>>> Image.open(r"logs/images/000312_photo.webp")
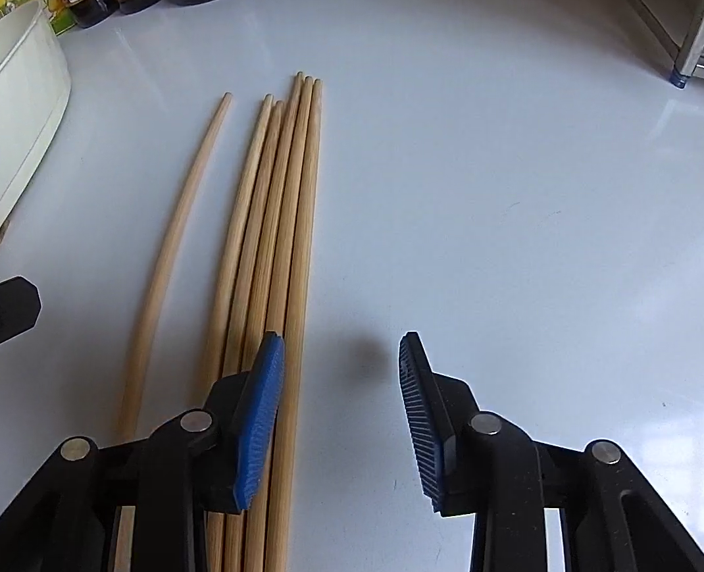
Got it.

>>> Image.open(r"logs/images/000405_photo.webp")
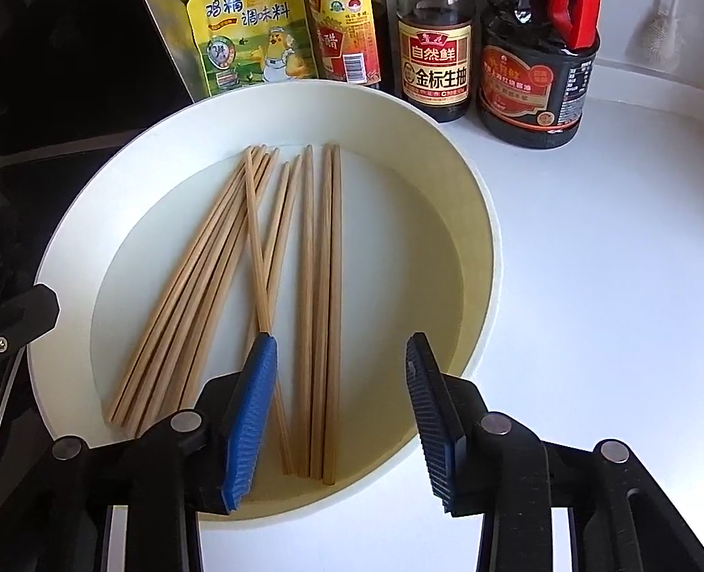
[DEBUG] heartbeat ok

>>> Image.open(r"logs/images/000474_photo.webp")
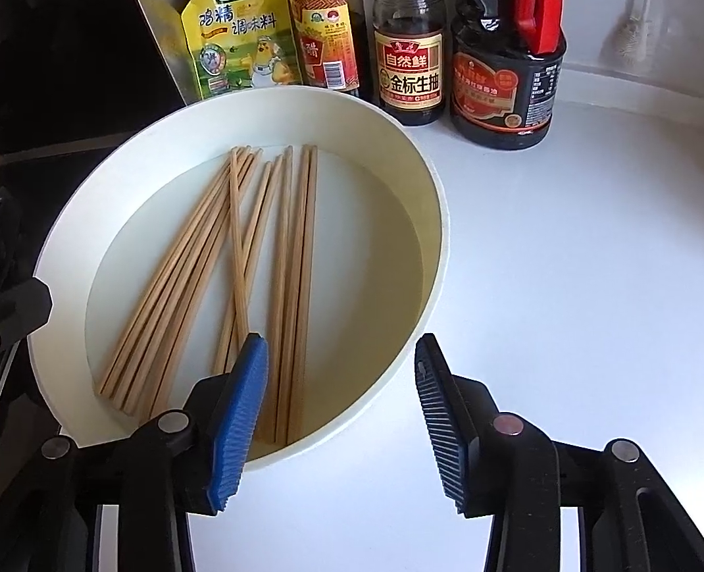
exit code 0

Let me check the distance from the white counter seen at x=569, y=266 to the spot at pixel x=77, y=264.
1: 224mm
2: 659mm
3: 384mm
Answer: 3
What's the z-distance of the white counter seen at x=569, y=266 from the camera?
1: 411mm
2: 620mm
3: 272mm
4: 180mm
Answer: 3
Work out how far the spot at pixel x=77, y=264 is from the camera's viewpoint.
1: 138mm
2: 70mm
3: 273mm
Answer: 3
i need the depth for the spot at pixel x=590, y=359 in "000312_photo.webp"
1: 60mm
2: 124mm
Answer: 2
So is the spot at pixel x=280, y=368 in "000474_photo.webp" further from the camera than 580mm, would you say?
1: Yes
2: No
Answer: 2
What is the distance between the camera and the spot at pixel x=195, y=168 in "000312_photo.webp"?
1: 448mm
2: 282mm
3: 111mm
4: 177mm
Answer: 4
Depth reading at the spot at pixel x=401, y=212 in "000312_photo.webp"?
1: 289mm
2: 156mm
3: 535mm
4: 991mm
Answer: 2
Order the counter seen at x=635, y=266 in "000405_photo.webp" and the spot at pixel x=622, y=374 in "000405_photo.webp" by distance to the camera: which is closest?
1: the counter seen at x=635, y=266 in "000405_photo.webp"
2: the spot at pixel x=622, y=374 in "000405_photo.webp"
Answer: 2
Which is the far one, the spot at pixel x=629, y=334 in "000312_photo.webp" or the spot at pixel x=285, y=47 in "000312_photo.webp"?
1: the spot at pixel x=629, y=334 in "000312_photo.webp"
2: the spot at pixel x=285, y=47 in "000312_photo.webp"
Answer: 2
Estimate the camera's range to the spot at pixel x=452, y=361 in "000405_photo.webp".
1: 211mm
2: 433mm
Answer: 1
